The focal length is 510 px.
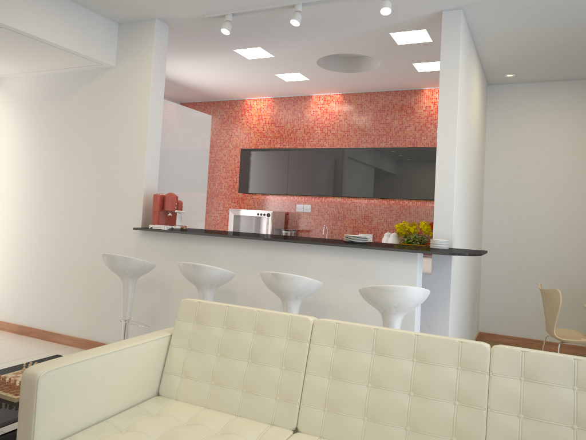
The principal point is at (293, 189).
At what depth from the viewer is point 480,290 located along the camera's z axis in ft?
20.7

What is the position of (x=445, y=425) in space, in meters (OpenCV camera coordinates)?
(0.61, 0.94, 2.02)

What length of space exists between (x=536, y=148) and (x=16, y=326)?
6.22m

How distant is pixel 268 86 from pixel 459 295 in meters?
3.98

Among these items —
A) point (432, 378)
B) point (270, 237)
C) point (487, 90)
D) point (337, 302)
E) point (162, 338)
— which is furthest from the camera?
point (487, 90)

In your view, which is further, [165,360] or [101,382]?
[165,360]

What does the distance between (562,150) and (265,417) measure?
204 inches

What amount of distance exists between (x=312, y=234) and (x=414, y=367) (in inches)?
204

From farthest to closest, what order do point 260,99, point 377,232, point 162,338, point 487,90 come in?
point 260,99 → point 377,232 → point 487,90 → point 162,338

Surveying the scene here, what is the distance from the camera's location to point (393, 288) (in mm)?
3079

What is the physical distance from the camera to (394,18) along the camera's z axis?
4.49 metres

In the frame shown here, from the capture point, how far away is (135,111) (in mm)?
4833

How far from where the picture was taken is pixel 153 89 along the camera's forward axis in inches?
189

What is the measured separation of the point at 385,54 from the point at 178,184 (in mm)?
2640

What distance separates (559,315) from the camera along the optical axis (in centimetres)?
591

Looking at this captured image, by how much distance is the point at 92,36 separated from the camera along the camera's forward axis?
15.5ft

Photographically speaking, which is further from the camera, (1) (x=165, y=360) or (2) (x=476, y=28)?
(2) (x=476, y=28)

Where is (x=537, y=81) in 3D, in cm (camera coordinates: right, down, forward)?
(299, -132, 619)

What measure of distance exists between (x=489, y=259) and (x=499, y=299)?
1.60ft

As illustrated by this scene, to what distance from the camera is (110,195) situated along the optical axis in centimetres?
490

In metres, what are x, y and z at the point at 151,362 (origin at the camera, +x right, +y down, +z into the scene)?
(-0.71, 0.87, 2.55)

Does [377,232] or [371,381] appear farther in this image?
[377,232]

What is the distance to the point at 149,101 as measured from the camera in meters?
4.77
